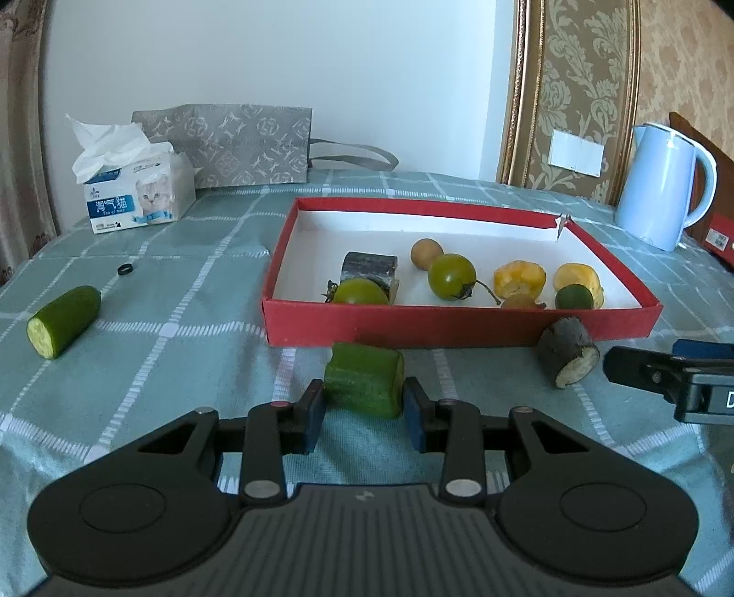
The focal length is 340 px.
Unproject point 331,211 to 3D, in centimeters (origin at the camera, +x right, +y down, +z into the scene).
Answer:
(-3.4, -9.7, 34.4)

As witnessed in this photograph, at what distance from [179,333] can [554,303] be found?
29.5cm

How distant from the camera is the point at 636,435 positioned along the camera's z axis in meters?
0.150

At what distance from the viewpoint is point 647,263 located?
1.276 ft

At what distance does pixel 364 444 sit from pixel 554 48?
0.885 meters

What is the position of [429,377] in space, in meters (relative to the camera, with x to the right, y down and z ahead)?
(0.037, 0.041, 0.192)

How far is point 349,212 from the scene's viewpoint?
1.136 ft

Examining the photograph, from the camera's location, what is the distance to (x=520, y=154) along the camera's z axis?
681 mm

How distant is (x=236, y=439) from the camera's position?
0.091 m

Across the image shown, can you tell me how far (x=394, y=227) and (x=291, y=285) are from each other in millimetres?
146

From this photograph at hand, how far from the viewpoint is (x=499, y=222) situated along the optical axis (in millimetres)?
365

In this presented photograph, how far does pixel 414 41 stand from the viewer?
61.5cm

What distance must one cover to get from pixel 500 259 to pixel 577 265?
0.083 m

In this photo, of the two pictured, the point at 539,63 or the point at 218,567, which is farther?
the point at 539,63

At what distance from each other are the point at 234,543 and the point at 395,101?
32.99 inches

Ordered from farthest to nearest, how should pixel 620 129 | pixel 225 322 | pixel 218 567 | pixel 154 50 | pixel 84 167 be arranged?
pixel 620 129, pixel 154 50, pixel 84 167, pixel 225 322, pixel 218 567

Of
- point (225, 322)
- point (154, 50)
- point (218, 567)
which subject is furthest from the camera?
point (154, 50)

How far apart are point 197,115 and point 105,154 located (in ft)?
0.531

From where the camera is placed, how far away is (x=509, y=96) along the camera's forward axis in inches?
23.96

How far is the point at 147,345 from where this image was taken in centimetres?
19.4

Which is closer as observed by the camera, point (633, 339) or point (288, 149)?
point (633, 339)

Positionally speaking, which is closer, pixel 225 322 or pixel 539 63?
pixel 225 322

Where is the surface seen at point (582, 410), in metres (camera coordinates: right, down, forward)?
(0.133, 0.064, 0.171)
